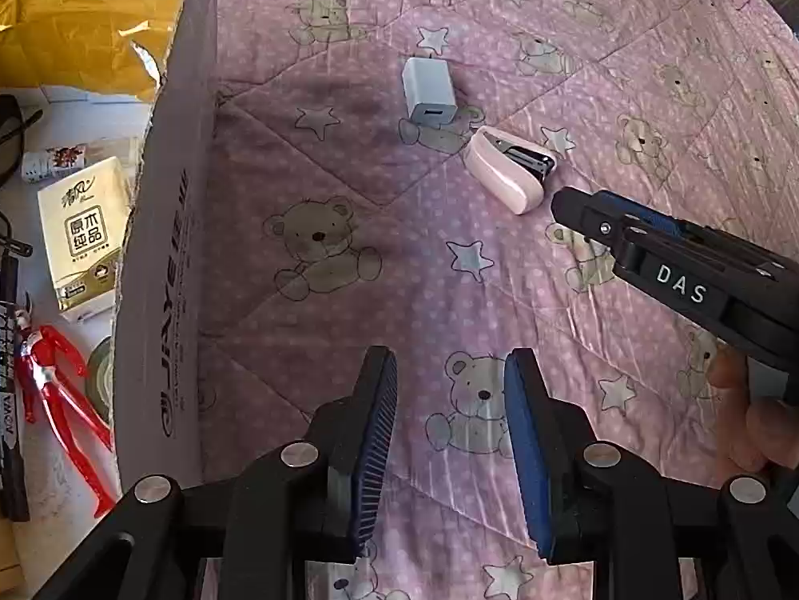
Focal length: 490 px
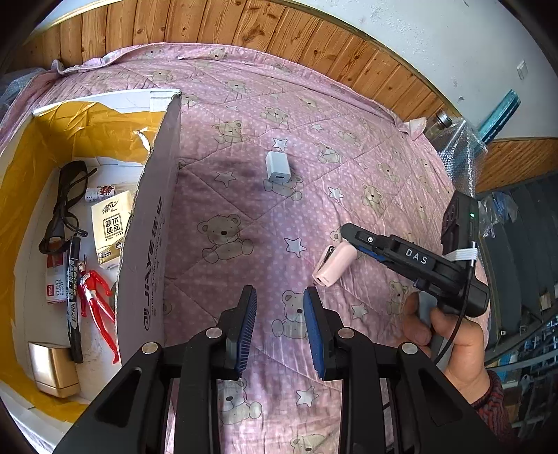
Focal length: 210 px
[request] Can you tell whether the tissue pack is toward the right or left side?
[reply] left
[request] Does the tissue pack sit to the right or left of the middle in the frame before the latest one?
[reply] left
